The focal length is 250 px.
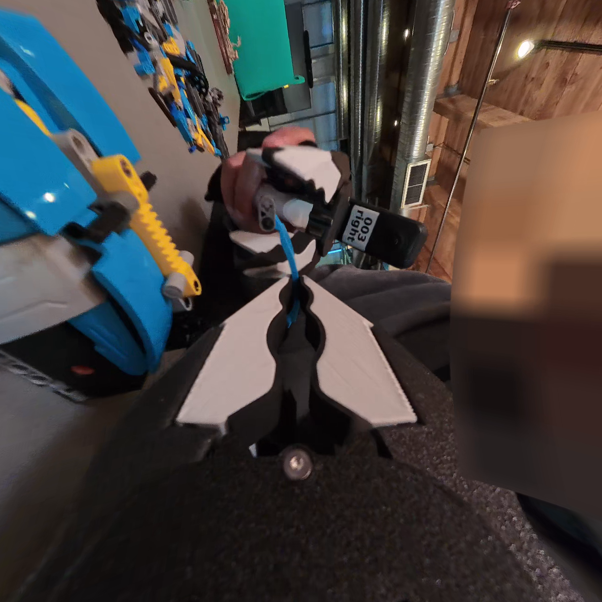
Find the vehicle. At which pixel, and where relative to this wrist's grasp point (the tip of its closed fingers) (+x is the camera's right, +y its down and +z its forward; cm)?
(49,202), offset (-5.9, -0.9, -9.3)

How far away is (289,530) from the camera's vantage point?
0.04 metres

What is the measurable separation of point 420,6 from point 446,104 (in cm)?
105.2

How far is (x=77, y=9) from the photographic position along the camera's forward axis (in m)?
0.17

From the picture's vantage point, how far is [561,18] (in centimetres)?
216.4

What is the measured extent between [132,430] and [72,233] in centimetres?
5.5

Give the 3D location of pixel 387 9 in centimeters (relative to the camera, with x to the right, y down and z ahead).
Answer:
(129.5, -436.5, 378.6)

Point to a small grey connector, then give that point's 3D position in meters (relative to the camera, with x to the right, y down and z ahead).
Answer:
(265, 211), at (-0.017, -0.042, 0.119)

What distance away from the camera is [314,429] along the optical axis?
264 millimetres

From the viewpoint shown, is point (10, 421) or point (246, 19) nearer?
point (10, 421)

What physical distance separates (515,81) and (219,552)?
4.21 meters

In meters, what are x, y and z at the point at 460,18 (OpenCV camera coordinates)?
(1.902, -3.369, 3.007)

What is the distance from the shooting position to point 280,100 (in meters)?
2.82

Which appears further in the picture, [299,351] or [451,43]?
[451,43]

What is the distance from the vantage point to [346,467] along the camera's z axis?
2.01 inches

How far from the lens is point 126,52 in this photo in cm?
21.7

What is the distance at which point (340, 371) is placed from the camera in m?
0.08

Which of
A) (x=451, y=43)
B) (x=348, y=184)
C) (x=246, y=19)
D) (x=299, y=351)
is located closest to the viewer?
(x=348, y=184)

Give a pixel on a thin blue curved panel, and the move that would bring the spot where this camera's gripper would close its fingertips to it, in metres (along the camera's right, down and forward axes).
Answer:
(286, 247), offset (-0.008, -0.014, -0.019)

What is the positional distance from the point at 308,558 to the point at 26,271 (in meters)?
0.09
